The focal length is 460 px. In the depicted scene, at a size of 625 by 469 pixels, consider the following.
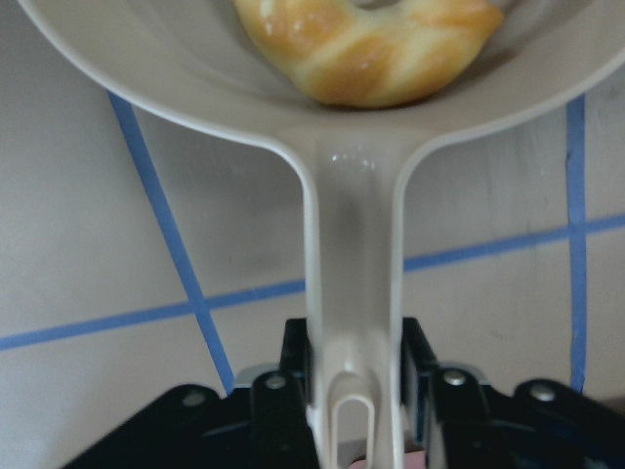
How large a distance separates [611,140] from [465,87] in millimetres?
127

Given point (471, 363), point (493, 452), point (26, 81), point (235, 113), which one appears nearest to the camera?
point (493, 452)

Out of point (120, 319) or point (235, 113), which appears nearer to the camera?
point (235, 113)

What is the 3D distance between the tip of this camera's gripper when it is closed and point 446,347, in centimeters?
16.9

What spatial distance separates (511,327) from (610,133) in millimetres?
132

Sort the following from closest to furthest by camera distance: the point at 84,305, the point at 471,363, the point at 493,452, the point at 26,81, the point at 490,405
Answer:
the point at 493,452 → the point at 490,405 → the point at 26,81 → the point at 84,305 → the point at 471,363

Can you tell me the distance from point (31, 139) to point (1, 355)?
0.153m

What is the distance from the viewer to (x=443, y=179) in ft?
0.860

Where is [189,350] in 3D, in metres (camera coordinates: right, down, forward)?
(-0.087, 0.078, 0.304)

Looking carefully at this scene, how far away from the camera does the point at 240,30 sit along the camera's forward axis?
0.633 ft

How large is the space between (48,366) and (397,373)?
0.884 feet

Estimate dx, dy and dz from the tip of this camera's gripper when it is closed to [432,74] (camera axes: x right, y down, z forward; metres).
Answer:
(0.033, -0.102, 0.024)

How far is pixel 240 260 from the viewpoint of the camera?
0.917 ft

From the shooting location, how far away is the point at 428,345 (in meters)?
0.134

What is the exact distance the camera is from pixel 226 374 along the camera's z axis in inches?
12.30

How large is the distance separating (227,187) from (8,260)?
14.4 centimetres

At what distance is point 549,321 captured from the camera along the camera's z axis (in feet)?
0.984

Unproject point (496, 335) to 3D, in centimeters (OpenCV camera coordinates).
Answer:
(11.7, 6.8, 30.4)

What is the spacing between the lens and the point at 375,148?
149 mm

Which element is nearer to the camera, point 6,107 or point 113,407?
point 6,107

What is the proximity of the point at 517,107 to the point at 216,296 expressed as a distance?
0.692 feet

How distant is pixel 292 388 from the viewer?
11.0 centimetres

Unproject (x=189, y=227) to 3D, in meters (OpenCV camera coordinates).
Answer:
(-0.077, -0.004, 0.271)

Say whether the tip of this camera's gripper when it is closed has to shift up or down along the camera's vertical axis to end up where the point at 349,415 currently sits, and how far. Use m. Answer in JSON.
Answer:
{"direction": "down", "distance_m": 0.081}

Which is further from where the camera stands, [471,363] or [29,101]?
[471,363]

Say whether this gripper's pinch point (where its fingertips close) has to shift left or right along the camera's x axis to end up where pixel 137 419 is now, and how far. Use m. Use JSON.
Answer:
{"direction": "left", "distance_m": 0.051}

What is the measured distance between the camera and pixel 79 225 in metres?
0.270
